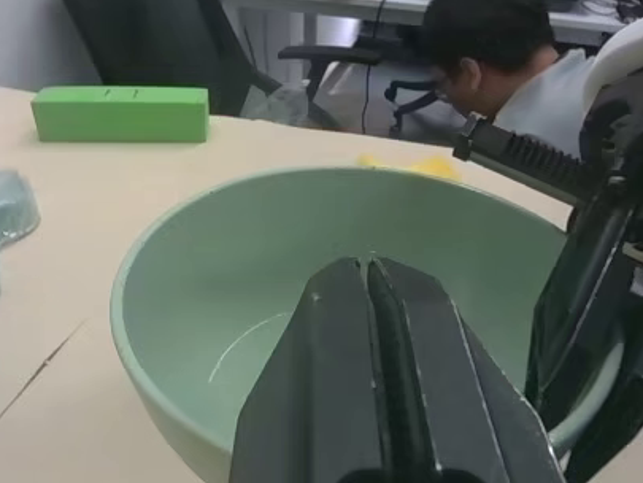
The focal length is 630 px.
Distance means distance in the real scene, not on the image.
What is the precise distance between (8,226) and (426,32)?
0.711 metres

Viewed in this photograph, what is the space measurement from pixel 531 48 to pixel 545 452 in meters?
0.999

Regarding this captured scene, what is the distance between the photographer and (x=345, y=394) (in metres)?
0.061

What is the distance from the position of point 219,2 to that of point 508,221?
1103 millimetres

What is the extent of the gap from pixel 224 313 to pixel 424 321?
0.135m

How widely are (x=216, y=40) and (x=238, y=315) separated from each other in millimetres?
1051

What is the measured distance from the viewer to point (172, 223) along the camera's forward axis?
0.188 meters

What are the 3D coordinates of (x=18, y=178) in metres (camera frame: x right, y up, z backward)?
(-0.266, 0.055, -0.548)

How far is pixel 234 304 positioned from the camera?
20.2 centimetres

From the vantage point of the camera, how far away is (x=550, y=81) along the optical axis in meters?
0.935

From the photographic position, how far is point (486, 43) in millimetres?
957

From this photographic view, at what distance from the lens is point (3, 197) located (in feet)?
1.730

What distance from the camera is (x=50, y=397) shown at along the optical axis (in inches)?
15.15

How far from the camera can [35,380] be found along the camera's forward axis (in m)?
0.397

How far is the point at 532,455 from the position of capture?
6.1 centimetres

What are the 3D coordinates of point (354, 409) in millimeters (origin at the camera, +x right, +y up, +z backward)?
(3, -16, -60)

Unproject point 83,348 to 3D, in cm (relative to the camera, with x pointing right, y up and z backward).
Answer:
(-16.0, -7.2, -42.1)
